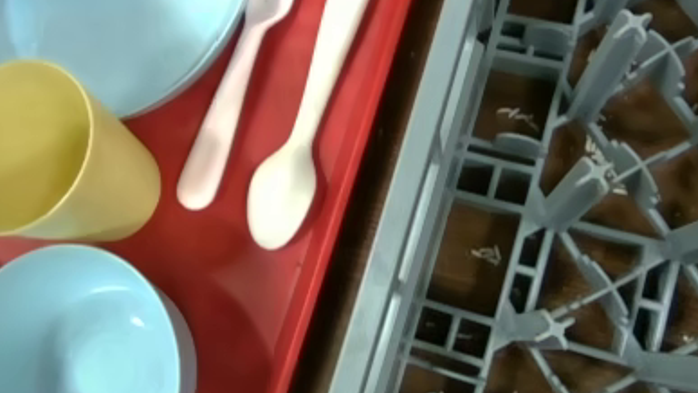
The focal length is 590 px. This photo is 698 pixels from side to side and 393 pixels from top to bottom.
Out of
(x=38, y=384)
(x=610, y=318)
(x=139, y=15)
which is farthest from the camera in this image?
(x=139, y=15)

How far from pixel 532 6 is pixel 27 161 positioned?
0.851 feet

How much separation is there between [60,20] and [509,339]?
308 mm

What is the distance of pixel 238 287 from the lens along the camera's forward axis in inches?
11.49

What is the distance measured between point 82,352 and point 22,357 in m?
0.03

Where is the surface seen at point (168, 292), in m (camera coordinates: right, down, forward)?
(-0.094, 0.050, 0.298)

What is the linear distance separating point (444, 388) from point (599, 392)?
0.07 meters

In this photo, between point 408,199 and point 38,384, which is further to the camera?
point 38,384

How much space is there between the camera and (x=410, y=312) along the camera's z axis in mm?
236

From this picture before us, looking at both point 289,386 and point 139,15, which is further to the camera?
point 139,15

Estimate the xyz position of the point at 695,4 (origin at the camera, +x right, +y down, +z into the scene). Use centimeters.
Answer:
(16.0, -8.9, 27.9)

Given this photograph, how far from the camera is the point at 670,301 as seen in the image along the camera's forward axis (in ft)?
0.81

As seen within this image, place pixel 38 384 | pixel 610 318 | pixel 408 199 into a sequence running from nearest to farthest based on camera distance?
pixel 408 199 → pixel 610 318 → pixel 38 384

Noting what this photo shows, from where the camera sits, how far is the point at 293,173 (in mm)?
293

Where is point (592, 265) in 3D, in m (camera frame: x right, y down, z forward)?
(0.099, 0.029, 0.241)

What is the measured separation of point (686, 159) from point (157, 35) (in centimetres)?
27.8

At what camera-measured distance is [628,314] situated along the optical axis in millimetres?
248

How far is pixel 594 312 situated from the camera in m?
0.26

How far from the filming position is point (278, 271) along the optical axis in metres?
0.29

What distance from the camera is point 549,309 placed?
0.26 m

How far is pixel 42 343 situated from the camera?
292 millimetres

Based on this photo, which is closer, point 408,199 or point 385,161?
point 408,199

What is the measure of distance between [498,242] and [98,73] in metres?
0.24
